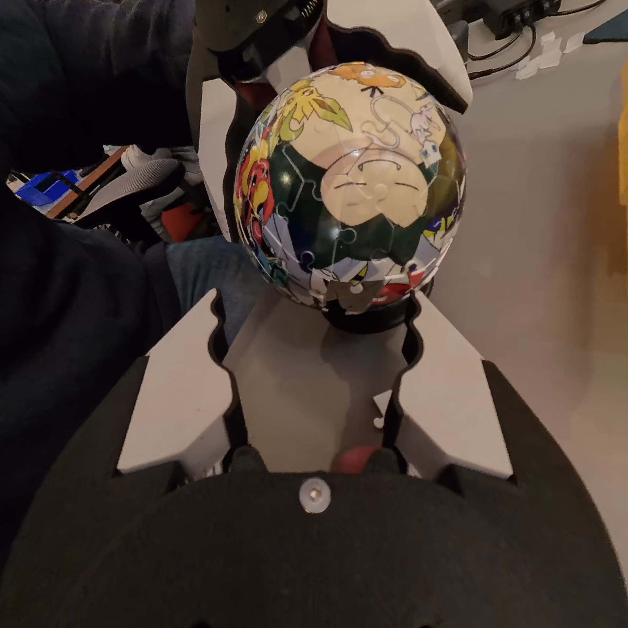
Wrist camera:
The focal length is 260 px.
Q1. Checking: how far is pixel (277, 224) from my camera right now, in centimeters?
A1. 11.1 centimeters, roughly.

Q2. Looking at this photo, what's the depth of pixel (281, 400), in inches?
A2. About 7.4 inches from the camera.

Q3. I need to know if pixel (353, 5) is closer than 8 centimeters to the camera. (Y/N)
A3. N

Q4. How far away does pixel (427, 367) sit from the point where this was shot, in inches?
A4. It's about 3.3 inches away.

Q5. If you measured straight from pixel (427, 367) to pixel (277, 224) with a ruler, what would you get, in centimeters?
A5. Just about 8.0 centimeters.

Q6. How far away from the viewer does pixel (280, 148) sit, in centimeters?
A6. Looks like 10.5 centimeters.

